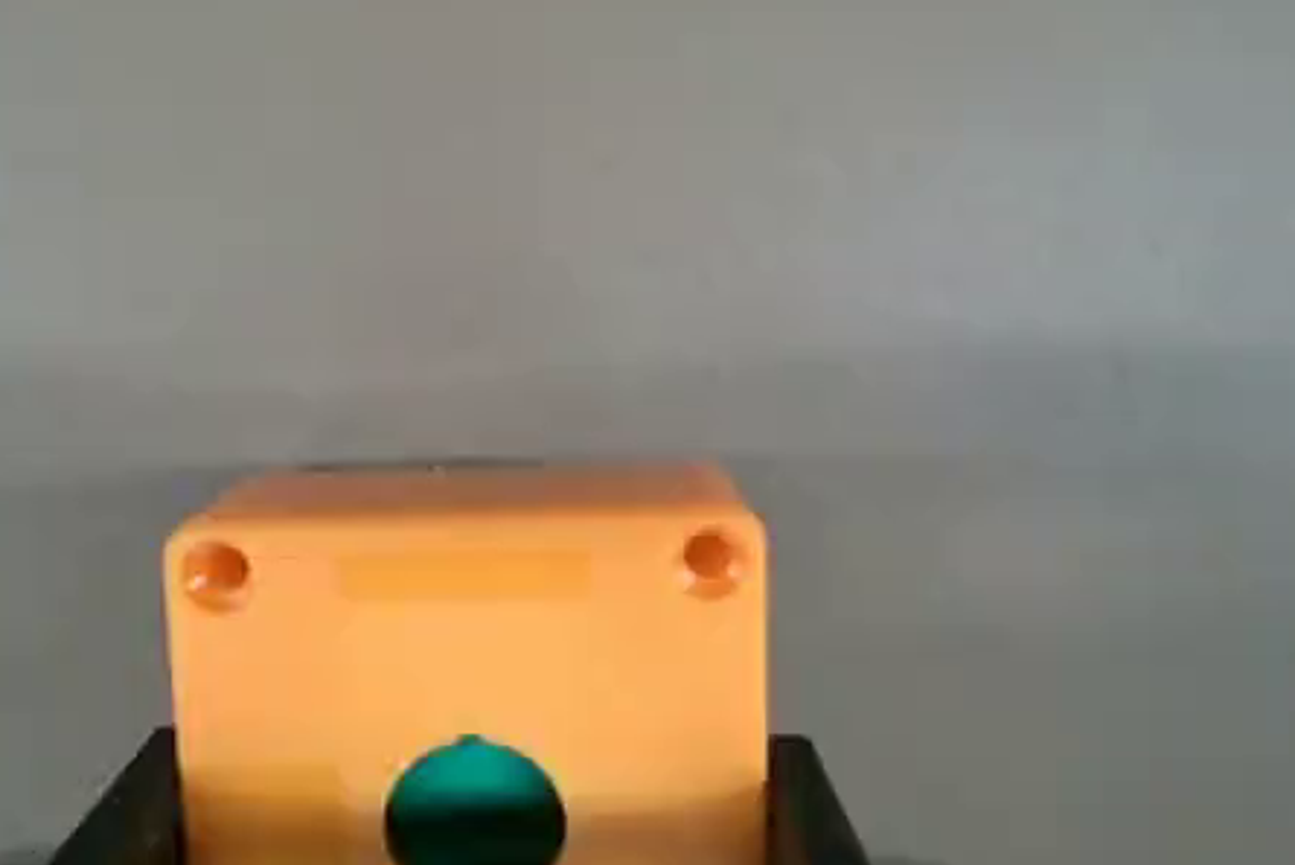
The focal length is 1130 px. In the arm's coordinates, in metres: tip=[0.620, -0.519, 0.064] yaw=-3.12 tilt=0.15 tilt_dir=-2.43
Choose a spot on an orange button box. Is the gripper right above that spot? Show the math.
Orange button box: pixel (469, 735)
Where the gripper would land: (489, 766)
Gap right in the image ≈ -0.004 m
Gap up in the image ≈ 0.011 m
Image right, in the arm's axes = (cos(yaw), sin(yaw)) = (cos(-3.12), sin(-3.12)) = (-1.000, -0.022)
Image up, in the arm's axes = (-sin(yaw), cos(yaw)) = (0.022, -1.000)
Move = gap right × image right + gap up × image up = -0.004 × (-1.000, -0.022) + 0.011 × (0.022, -1.000) = (0.004, -0.011) m
New position = tip + move = (0.620, -0.519) + (0.004, -0.011) = (0.624, -0.530) m
Length of the move = √(0.004² + (-0.011)²) = 0.012 m
Lined up (within 0.02 m)? 0.012 < 0.02, so yes
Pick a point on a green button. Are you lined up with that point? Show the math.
Green button: pixel (475, 819)
Where the gripper would land: (489, 766)
Gap right in the image ≈ -0.003 m
Gap up in the image ≈ 0.000 m
Image right, in the arm's axes = (cos(yaw), sin(yaw)) = (cos(-3.12), sin(-3.12)) = (-1.000, -0.022)
Image up, in the arm's axes = (-sin(yaw), cos(yaw)) = (0.022, -1.000)
Move = gap right × image right + gap up × image up = -0.003 × (-1.000, -0.022) + 0.000 × (0.022, -1.000) = (0.003, 0.000) m
New position = tip + move = (0.620, -0.519) + (0.003, 0.000) = (0.623, -0.519) m
Length of the move = √(0.003² + 0.000²) = 0.003 m
Lined up (within 0.02 m)? 0.003 < 0.02, so yes
